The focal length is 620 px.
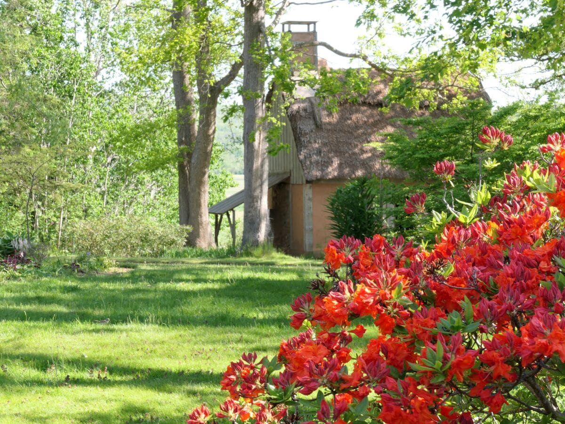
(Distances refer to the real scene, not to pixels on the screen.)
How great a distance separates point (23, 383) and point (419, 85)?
984cm

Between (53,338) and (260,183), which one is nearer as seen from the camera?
(53,338)

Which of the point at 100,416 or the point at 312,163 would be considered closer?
the point at 100,416

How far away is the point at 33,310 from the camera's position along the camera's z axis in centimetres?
764

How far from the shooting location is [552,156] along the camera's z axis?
3287 millimetres

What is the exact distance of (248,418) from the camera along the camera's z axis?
2.35m

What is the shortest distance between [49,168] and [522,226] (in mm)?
16816

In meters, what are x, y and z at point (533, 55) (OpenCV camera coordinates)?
(5.31, -3.31, 13.17)

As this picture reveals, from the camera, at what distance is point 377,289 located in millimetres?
2016

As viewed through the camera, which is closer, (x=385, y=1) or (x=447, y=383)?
(x=447, y=383)

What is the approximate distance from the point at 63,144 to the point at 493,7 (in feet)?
48.8

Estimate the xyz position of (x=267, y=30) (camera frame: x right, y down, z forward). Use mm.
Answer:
(-378, -4628, 15852)

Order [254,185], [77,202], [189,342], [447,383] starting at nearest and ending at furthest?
[447,383] → [189,342] → [254,185] → [77,202]

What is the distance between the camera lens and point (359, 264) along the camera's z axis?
2.48 meters

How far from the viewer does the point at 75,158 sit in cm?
2789

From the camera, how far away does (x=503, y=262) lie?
2283 millimetres

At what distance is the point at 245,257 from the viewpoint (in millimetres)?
15555

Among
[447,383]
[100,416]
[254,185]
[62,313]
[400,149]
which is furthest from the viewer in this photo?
[254,185]

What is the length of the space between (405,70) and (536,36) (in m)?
8.49

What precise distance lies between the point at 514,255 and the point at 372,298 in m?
0.55

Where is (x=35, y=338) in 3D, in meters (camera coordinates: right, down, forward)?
(-2.49, 1.27, 6.27)

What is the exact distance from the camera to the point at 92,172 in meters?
30.2

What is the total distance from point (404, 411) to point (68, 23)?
101 ft
